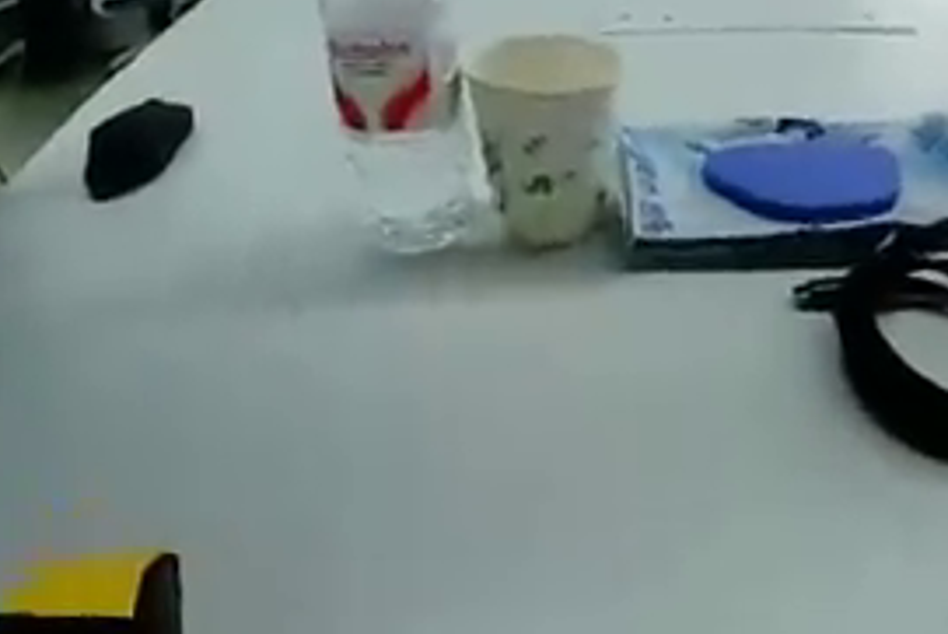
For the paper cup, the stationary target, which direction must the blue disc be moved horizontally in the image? left
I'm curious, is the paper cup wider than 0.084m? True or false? false
